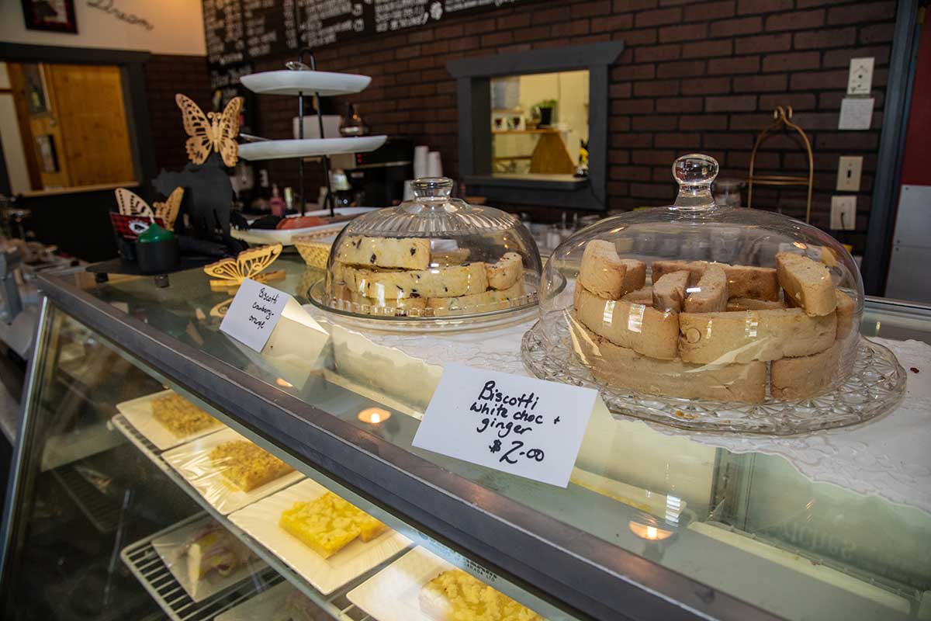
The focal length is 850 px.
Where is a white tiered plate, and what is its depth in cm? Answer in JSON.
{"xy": [308, 147], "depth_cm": 140.7}
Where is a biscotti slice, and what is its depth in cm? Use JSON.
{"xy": [669, 372], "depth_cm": 72.4}
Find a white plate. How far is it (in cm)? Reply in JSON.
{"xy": [306, 556], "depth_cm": 100.9}
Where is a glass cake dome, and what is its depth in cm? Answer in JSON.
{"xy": [711, 318], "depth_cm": 70.6}
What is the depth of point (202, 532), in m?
1.239
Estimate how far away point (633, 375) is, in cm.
74.2
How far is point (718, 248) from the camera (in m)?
0.807
